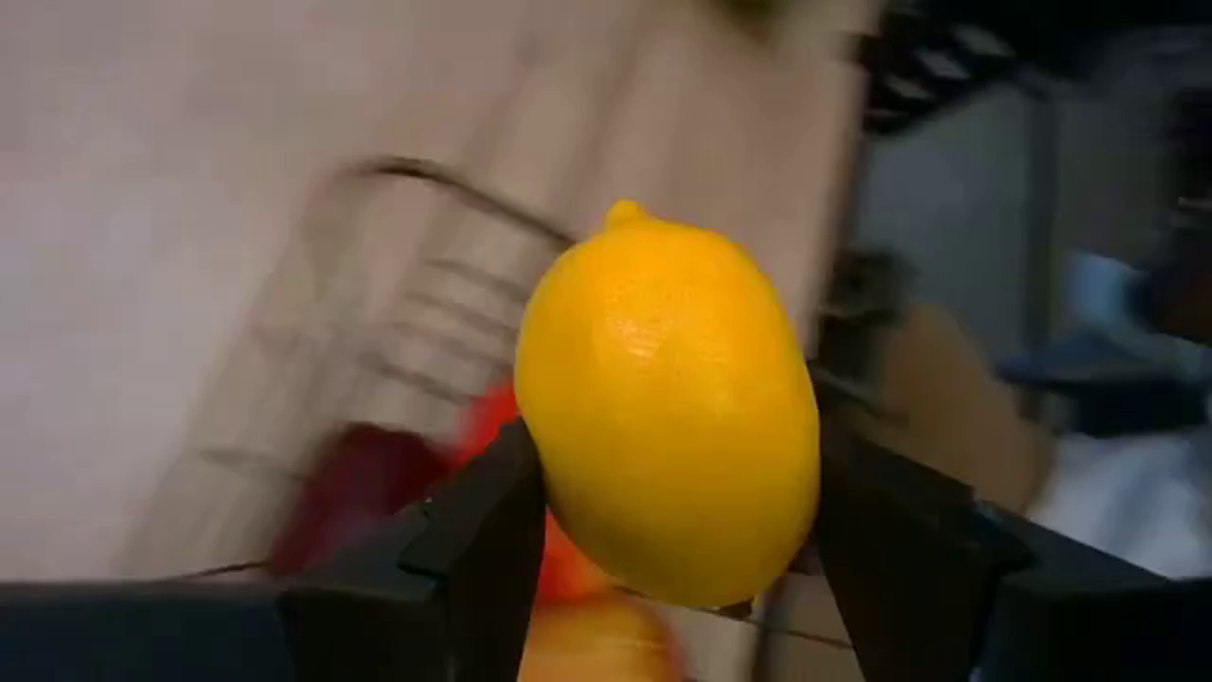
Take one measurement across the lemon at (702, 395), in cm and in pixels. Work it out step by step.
Actual size ≈ 4.1 cm
Endpoints: (540, 453), (803, 360)
Size in pixels = √((803 − 540)² + (453 − 360)²) = 279 px
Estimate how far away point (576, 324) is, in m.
0.089
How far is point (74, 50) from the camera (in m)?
0.230
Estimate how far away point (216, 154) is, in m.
0.247
